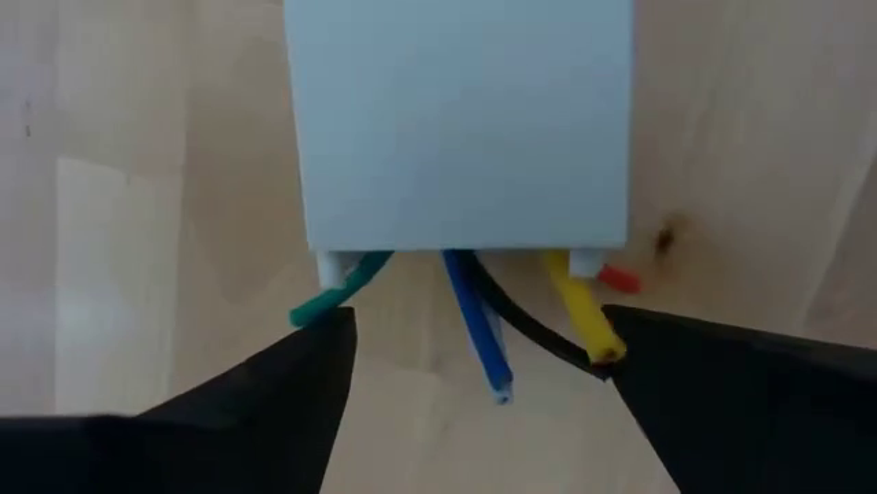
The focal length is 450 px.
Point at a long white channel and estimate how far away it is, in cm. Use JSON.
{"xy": [459, 125], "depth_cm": 6.9}
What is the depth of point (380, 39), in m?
0.067
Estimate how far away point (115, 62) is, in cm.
12.7
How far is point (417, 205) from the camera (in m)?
0.071
